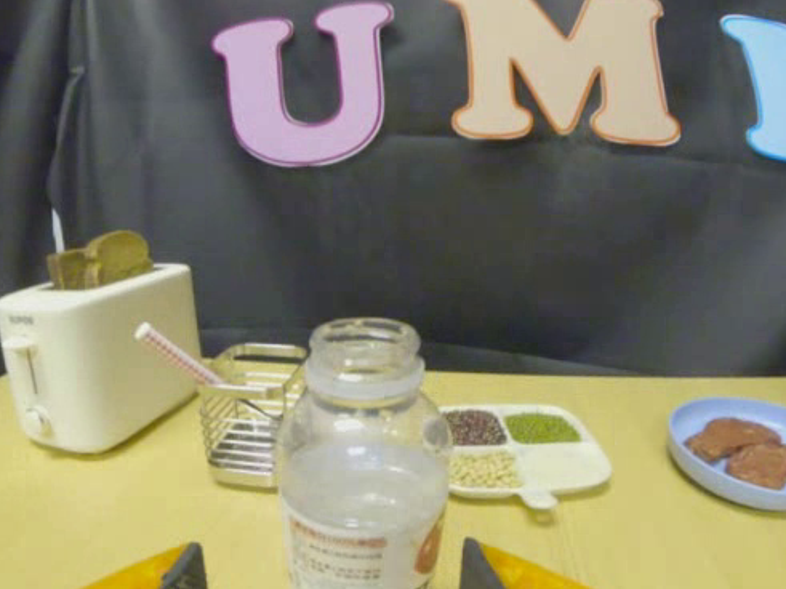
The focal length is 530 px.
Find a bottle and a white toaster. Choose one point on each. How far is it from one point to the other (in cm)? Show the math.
Bottle: at (365, 444), depth ≈ 15.6 cm
White toaster: at (95, 383), depth ≈ 42.2 cm
Offset across the image ≈ 22.4 cm
Depth offset = 42.2 - 15.6 = 26.6 cm
Total distance = √(offset across the image² + depth offset²) = √(22.4² + 26.6²) = 34.8 cm
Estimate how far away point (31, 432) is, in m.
0.44
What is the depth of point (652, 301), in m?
0.66
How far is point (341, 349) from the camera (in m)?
0.16
